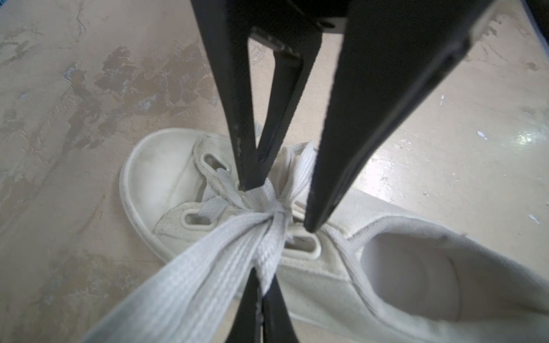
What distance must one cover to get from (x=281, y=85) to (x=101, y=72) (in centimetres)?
23.6

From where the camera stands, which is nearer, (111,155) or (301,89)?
(301,89)

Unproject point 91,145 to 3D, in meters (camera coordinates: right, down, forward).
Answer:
(-0.177, -0.023, 0.181)

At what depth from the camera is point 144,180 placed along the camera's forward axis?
0.12 meters

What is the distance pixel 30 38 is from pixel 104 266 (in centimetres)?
28.4

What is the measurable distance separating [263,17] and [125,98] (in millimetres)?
207

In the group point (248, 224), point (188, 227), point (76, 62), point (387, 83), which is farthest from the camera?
point (76, 62)

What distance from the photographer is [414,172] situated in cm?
19.9

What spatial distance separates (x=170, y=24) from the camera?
0.24m

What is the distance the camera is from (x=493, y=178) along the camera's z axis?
7.97 inches

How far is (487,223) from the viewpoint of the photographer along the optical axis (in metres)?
0.19

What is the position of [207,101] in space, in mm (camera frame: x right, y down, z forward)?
(-72, -70, 207)

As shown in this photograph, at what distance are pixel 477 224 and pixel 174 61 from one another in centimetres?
33.8

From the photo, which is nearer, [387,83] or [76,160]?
[387,83]

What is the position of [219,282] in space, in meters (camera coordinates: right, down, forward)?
(-0.018, 0.034, 0.066)

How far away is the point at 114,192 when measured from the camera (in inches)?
6.65

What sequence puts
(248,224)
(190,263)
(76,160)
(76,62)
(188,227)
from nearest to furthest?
(190,263), (248,224), (188,227), (76,160), (76,62)

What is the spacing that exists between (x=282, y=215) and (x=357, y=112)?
0.06 meters

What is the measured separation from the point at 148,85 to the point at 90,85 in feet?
0.21

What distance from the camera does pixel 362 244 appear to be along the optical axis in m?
0.10

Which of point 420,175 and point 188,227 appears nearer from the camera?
point 188,227

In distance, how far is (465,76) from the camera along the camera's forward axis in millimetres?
244

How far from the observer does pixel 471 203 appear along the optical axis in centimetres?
19.3
